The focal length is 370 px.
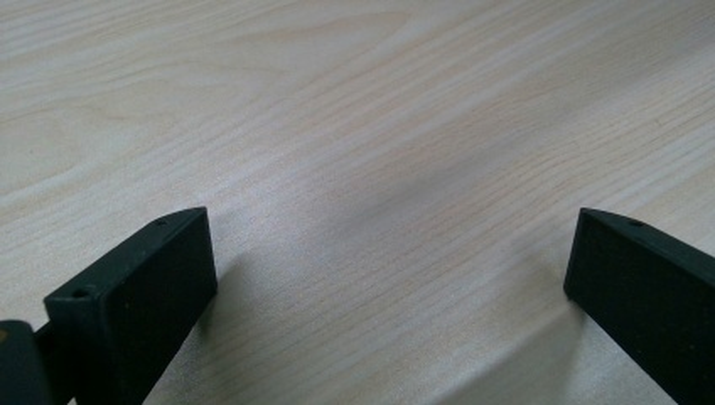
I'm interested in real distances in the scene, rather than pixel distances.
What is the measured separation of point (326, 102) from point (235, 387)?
0.12m

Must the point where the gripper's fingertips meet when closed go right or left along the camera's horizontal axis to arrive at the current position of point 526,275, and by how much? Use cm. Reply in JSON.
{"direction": "right", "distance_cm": 5.2}

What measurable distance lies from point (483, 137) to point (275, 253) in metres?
0.10

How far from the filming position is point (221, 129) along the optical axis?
15.4 cm

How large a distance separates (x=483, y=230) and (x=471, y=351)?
0.04 metres

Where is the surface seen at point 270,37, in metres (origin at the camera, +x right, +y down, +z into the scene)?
(-0.042, -0.079, 0.175)

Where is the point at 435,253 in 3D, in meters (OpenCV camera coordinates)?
(0.029, 0.019, 0.136)

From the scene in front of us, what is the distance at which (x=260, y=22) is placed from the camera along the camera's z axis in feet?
0.59

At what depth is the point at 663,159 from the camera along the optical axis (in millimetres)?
153

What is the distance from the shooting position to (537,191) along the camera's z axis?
0.480 feet

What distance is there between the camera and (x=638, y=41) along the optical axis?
18.0 cm

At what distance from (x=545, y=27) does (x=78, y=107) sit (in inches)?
8.69

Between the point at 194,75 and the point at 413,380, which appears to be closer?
the point at 413,380

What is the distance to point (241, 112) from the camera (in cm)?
15.7

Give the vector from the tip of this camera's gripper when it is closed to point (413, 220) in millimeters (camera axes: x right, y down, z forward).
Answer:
(12, -1, 27)

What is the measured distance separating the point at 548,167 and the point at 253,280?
12.5 cm

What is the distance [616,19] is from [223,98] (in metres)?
0.20

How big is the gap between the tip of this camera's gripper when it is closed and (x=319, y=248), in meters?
0.03

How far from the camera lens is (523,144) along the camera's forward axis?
6.09 inches

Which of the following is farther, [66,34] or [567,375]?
[66,34]

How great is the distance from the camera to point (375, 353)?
122 mm

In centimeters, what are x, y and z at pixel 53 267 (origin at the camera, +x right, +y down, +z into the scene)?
(-10.9, 2.3, 13.0)

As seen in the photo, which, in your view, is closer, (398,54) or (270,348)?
(270,348)

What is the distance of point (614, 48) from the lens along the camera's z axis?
17.8 centimetres

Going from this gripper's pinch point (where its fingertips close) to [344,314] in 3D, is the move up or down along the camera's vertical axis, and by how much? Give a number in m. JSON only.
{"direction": "down", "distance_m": 0.031}
